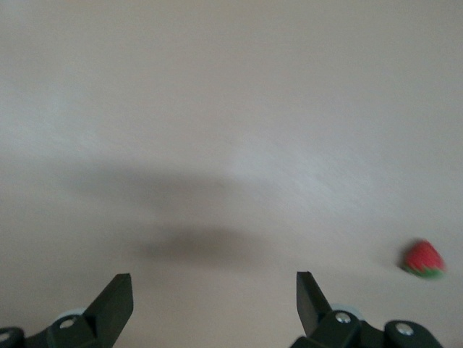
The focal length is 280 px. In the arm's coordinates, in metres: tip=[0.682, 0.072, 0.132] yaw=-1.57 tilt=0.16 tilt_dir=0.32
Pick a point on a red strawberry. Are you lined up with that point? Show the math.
Red strawberry: at (423, 261)
Where the gripper would land: (228, 236)
Gap right in the picture ≈ 0.192 m
Gap up in the picture ≈ -0.023 m
Picture right, in the arm's axes = (cos(yaw), sin(yaw)) = (cos(-1.57), sin(-1.57)) = (0.001, -1.000)
Picture up, in the arm's axes = (-sin(yaw), cos(yaw)) = (1.000, 0.001)
Move = gap right · picture right + gap up · picture up = 0.192 · (0.001, -1.000) + (-0.023) · (1.000, 0.001) = (-0.023, -0.192) m
Goal = tip + move = (0.682, 0.072) + (-0.023, -0.192) = (0.659, -0.120) m
Length of the move = √((-0.023)² + (-0.192)²) = 0.193 m
Lined up (within 0.02 m)? 0.193 ≥ 0.02, so no
